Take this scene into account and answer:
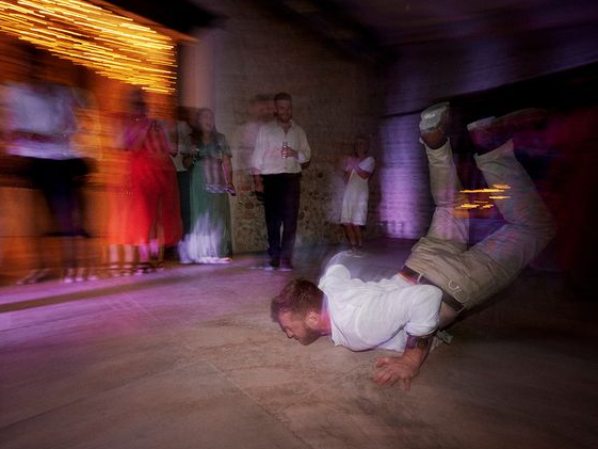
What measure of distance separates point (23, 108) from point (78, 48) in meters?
1.91

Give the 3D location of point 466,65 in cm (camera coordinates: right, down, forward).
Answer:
(281, -266, 658)

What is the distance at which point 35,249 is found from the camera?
3685 mm

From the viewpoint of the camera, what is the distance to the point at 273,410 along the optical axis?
1407 millimetres

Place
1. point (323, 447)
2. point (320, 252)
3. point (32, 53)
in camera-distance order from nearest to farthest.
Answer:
point (323, 447) → point (32, 53) → point (320, 252)

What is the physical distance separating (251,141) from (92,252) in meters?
2.66

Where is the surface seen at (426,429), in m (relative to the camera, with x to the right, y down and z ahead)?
(0.44, 0.70, 1.30)

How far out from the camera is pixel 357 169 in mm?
5465

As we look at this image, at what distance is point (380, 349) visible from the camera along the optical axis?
6.57ft

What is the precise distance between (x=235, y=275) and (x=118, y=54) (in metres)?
3.47

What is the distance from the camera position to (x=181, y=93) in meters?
5.30

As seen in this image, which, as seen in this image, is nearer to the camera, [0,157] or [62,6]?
[0,157]

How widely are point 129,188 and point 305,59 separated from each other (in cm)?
376

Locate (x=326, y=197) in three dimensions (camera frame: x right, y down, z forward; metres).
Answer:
(0.48, -0.46, 6.70)

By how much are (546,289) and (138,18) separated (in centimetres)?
543

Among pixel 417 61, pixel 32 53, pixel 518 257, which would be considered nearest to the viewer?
pixel 518 257

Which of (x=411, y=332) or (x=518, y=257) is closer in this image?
(x=411, y=332)

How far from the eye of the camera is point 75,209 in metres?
3.78

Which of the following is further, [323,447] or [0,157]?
[0,157]

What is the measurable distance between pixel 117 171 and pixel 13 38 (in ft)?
5.73

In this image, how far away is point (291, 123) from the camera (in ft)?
14.0

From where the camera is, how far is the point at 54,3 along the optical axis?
4355 mm

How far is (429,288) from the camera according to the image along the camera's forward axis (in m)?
1.51
